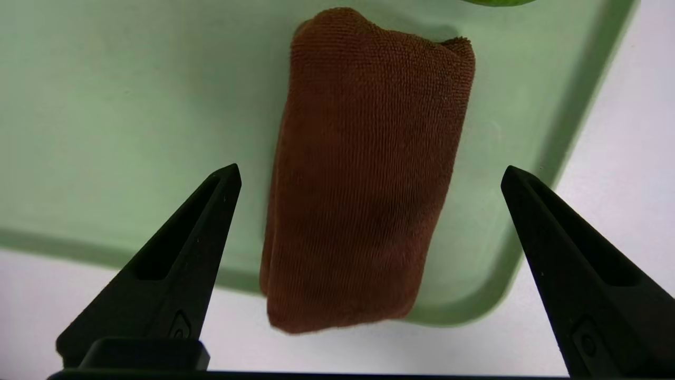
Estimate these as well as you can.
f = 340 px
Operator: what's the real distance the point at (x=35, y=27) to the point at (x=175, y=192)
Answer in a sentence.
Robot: It comes to 0.101m.
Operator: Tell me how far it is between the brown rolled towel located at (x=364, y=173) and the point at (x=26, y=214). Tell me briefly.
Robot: 0.210m
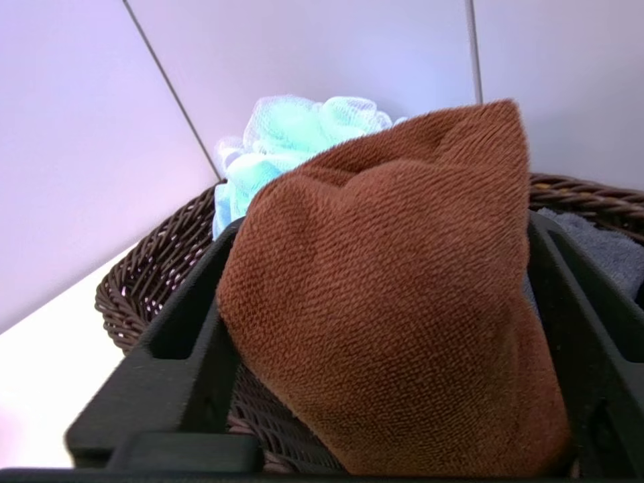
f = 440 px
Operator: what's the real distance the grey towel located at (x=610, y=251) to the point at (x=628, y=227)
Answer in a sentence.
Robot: It comes to 0.019m.
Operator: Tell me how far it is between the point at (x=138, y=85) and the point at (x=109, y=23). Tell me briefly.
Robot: 0.062m
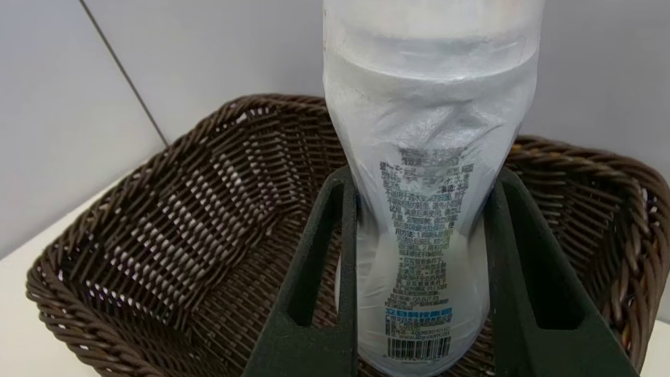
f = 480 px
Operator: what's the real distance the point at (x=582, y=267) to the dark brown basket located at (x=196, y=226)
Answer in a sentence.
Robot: It comes to 0.255m.
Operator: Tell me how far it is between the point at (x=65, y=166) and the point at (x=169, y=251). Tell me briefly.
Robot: 0.238m
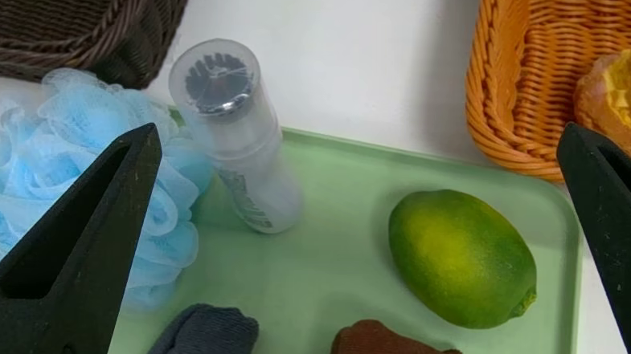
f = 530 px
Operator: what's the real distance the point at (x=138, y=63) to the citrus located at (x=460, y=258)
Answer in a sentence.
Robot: It comes to 0.251m.
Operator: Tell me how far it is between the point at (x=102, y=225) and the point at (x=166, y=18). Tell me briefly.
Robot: 0.319m
